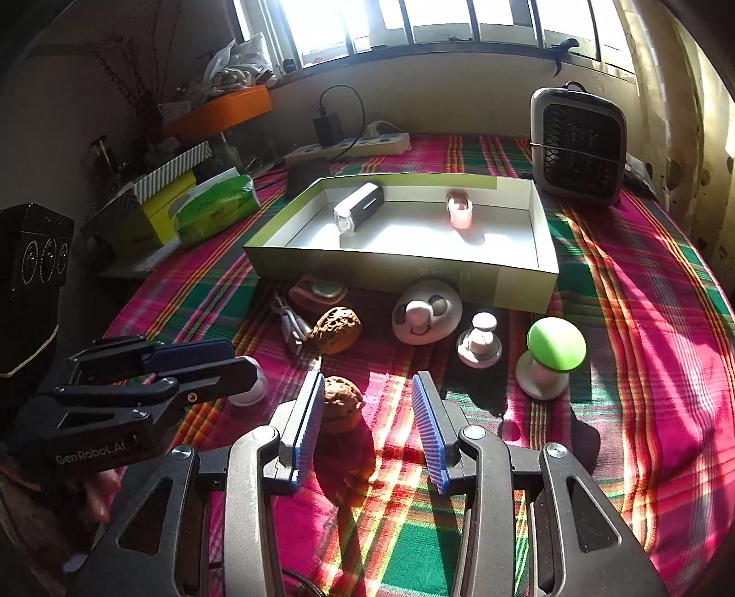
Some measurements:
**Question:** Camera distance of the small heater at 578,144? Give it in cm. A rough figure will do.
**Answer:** Somewhere near 20 cm.

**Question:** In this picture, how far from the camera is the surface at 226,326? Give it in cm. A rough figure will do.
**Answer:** I'd estimate 22 cm.

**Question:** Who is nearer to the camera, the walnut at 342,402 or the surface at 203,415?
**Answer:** That would be the walnut at 342,402.

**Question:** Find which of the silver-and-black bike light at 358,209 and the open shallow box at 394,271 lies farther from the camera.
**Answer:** It's the silver-and-black bike light.

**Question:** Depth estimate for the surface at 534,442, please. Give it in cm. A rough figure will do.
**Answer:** 11 cm, roughly.

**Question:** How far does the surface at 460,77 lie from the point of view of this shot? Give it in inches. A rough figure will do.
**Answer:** The depth is 16 in.

